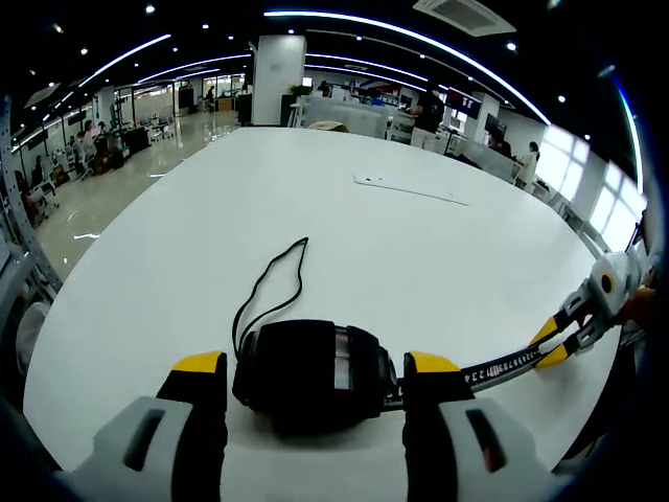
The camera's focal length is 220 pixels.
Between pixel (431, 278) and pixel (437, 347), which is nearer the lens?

pixel (437, 347)

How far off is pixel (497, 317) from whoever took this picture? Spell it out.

eight inches

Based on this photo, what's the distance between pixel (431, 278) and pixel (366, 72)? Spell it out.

two hundred sixty-four inches

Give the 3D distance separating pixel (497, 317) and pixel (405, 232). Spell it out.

seven inches

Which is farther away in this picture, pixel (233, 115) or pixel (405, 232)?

pixel (233, 115)

